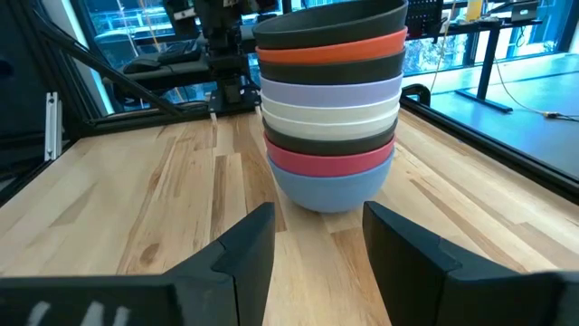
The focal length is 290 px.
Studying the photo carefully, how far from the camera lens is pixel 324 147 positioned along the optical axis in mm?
264

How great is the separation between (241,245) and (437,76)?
13.880 feet

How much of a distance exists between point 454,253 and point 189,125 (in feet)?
2.238

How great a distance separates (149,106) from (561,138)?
8.800 ft

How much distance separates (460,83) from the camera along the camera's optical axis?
3387mm

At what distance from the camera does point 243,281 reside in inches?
2.45

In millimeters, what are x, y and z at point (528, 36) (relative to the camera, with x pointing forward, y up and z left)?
(3768, 1647, -3037)

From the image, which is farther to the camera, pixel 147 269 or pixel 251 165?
pixel 251 165

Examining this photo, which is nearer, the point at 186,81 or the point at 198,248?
the point at 198,248

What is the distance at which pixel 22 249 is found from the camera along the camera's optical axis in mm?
343

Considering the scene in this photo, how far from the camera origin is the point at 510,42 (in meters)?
3.621

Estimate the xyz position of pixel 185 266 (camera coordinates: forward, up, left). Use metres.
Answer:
(0.061, -0.022, 0.023)

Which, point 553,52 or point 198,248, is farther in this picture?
point 553,52

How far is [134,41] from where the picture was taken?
3040mm

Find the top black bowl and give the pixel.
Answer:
(330, 23)

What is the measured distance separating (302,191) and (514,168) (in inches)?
12.13

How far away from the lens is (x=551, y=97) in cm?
283.2

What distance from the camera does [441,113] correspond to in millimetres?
554
